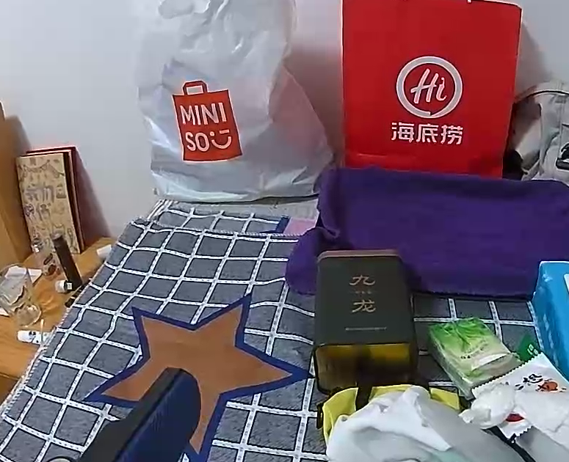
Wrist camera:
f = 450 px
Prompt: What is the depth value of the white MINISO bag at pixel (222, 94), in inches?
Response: about 20 in

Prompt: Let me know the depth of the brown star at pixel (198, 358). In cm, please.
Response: about 40 cm

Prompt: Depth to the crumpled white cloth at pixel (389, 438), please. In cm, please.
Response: about 25 cm

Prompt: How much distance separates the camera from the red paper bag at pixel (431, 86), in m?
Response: about 0.54 m

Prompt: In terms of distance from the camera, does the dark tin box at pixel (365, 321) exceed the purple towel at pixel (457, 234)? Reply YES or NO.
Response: NO

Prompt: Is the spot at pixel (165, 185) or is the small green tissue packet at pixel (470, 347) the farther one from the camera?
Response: the spot at pixel (165, 185)

